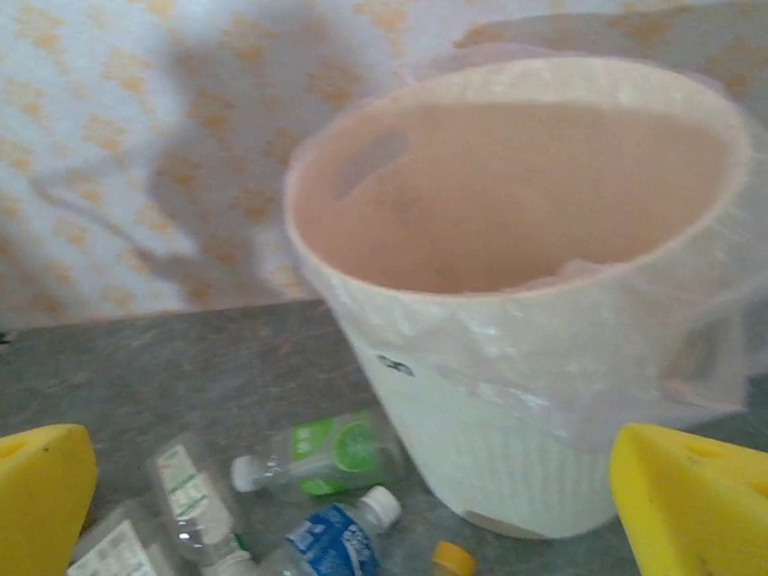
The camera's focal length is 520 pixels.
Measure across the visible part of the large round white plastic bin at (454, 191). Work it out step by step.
True size: about 24.9 cm
Edge pixels: (293, 165), (679, 346)
Apparent size = sqrt((679 - 293)^2 + (346 - 165)^2) = 426 px
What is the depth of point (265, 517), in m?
0.489
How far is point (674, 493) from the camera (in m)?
0.076
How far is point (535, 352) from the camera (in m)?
0.217
